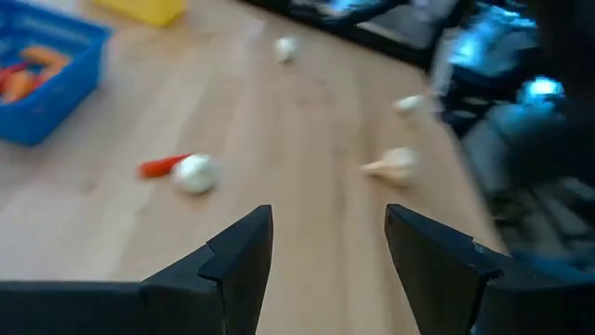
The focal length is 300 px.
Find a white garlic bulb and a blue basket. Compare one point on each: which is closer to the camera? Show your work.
White garlic bulb: at (195, 175), depth ≈ 28.1 cm
Blue basket: at (33, 26), depth ≈ 32.1 cm
Compare the depths: 28.1 < 32.1
Answer: white garlic bulb
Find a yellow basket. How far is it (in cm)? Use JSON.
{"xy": [160, 17], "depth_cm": 45.1}
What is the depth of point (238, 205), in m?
0.300
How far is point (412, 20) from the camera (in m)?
0.726
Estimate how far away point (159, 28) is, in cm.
45.5
